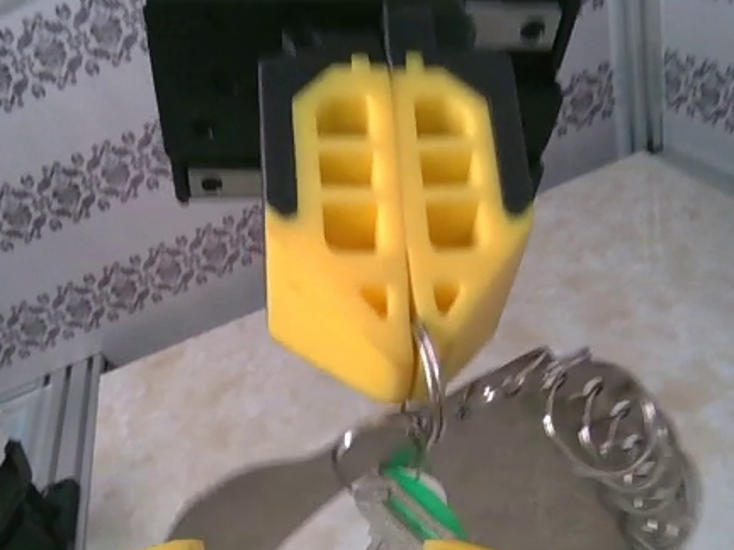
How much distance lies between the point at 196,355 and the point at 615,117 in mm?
588

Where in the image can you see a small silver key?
(386,537)

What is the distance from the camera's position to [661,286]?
2.082 feet

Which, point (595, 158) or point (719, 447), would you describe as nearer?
point (719, 447)

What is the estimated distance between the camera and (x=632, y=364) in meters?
0.563

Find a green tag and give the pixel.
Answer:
(423,498)

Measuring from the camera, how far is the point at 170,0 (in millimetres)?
145

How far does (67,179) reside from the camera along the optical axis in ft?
2.320

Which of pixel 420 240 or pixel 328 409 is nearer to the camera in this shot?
pixel 420 240

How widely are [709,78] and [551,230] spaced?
225mm

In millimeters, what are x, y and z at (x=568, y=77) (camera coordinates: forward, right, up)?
(824, 235, 232)

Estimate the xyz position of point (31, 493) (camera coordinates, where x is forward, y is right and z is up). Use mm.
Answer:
(534, -285, -185)

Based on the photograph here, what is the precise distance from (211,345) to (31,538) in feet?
0.986

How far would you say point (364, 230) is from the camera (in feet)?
0.424

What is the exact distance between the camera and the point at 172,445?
63.4 cm

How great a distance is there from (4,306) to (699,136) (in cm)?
82.4

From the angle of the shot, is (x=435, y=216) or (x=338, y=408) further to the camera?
(x=338, y=408)

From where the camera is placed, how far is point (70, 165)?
70.2 cm

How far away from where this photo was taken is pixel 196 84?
159mm
